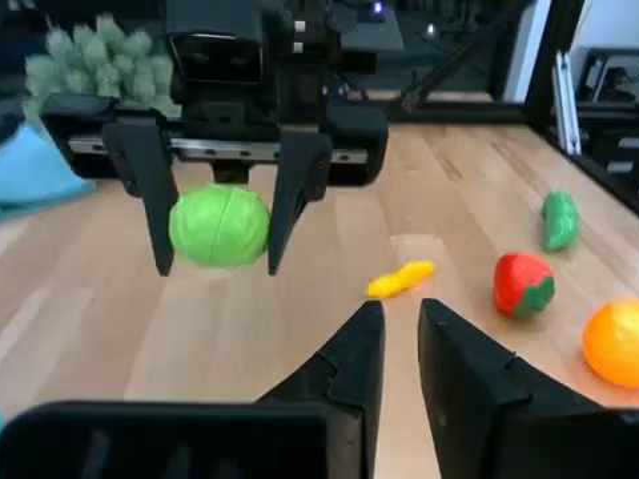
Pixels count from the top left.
Question: As the camera sees it, on which side, right or left, is the orange fruit at (x=631, y=334) free to be touched without a sideways swipe also catching the green ball?
A: left
B: right
Answer: B

Question: Suppose someone at the camera is told the green ball is rightward of the orange fruit at (x=631, y=334). Were they told the truth?
A: yes
B: no
Answer: B

Question: Using top-left origin pixel coordinates, which of the green ball or the orange fruit at (x=631, y=334) has the minimum vertical coordinate?
A: the orange fruit
B: the green ball
Answer: B

